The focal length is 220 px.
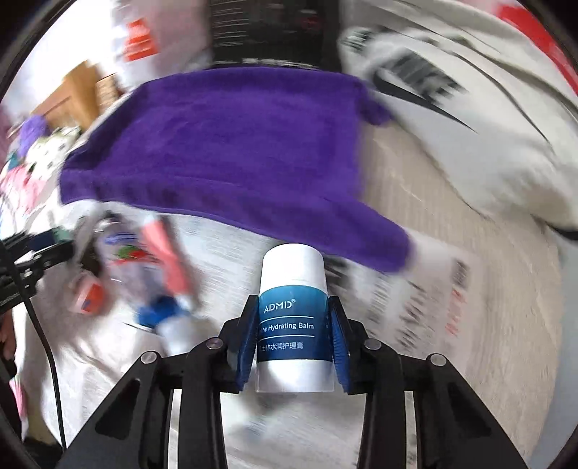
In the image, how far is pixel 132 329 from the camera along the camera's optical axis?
12.4 cm

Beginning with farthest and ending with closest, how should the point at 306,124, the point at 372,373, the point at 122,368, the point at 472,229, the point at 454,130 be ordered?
the point at 306,124, the point at 472,229, the point at 454,130, the point at 122,368, the point at 372,373

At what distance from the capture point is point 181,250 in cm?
15.2

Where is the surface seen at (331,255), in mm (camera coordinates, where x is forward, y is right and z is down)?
(150, 25, 7)

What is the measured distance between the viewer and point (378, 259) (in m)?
0.138

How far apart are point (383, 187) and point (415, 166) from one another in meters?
0.058

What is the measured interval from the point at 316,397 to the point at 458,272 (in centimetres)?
13.5

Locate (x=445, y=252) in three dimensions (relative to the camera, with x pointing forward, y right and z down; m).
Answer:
(0.143, 0.117, 0.005)

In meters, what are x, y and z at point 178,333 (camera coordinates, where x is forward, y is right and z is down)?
(0.113, -0.069, 0.053)

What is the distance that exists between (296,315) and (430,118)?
0.220 meters

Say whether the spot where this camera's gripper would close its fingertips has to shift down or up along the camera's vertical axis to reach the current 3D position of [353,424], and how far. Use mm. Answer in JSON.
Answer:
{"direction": "down", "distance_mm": 76}

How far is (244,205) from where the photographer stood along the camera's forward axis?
0.133 meters

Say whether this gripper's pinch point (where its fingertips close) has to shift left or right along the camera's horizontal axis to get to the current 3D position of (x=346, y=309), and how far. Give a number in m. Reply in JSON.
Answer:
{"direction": "right", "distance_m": 0.033}

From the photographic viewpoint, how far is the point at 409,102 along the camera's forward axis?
0.581ft

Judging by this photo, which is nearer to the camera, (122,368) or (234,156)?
(122,368)

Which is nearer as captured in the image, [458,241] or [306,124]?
[458,241]

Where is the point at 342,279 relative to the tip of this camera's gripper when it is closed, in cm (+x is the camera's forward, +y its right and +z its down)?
(1.4, 3.1, -1.4)

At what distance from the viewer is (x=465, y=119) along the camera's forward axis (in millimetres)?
129

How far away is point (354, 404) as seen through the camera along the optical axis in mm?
109

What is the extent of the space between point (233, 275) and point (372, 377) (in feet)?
0.361

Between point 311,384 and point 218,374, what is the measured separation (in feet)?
0.124

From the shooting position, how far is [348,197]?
0.120 m

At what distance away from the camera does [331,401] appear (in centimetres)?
11.0

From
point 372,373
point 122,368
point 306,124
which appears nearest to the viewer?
point 372,373

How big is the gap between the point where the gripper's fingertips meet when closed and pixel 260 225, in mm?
58

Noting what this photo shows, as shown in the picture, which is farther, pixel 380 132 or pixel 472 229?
pixel 380 132

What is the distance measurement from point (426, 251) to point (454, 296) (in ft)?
0.136
